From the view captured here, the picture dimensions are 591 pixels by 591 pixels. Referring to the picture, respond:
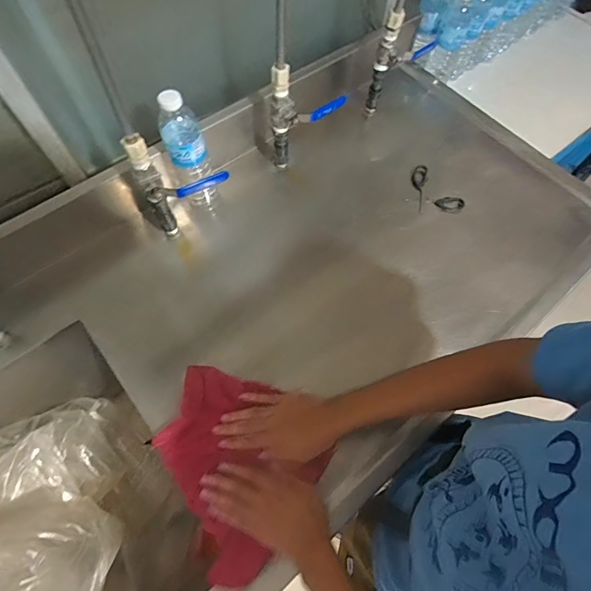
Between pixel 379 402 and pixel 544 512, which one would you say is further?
pixel 379 402

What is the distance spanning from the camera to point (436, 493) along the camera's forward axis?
405 mm

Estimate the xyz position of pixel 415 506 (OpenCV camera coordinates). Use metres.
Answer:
(0.136, 0.240, 0.438)

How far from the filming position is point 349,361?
0.66 meters

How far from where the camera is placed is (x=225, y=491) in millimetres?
521

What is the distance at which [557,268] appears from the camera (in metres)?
0.69

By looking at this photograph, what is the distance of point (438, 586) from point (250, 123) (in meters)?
0.77

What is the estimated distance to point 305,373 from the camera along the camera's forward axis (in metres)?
0.68

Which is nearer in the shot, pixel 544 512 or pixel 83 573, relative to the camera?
pixel 544 512

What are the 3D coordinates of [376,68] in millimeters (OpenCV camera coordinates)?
(156, -438, 744)

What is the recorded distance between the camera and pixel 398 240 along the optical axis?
70.5 cm

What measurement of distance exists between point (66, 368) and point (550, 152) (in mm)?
1821

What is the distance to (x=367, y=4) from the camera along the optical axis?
0.78m

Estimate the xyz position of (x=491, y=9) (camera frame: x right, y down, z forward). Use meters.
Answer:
(0.446, -0.652, 0.870)

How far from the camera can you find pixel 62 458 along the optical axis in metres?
0.68

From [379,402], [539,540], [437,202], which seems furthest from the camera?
[437,202]

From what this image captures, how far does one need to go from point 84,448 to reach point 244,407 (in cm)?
34.4

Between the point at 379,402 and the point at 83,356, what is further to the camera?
the point at 83,356

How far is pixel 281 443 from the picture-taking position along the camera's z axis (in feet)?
1.76

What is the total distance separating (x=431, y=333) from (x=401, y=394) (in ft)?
0.63

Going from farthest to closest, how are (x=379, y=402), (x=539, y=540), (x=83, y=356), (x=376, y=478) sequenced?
(x=83, y=356) > (x=376, y=478) > (x=379, y=402) > (x=539, y=540)

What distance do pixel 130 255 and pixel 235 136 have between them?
0.33 m

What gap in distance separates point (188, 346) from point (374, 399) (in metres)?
0.34
